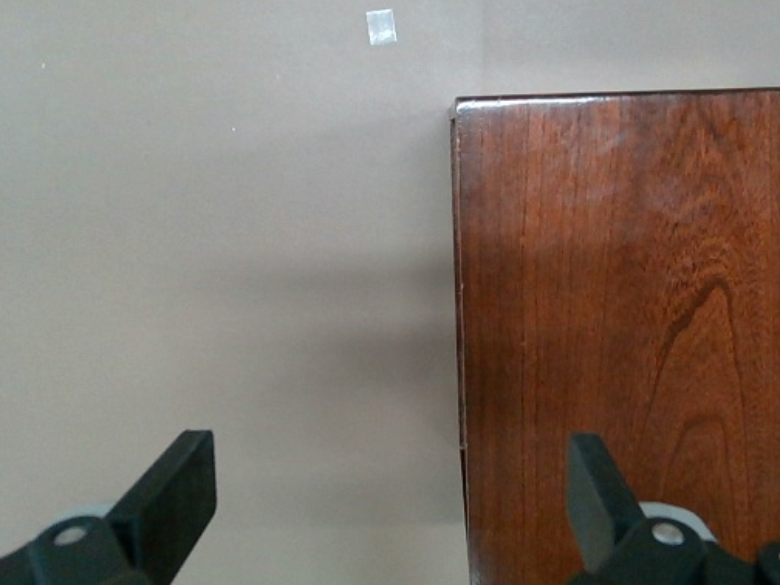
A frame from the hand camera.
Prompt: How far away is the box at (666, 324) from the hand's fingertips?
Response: 25.7cm

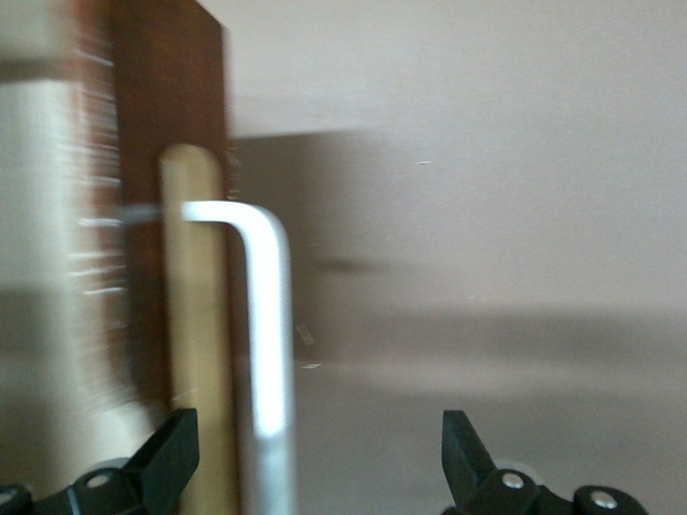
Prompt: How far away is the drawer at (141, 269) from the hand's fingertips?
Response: 8.9cm

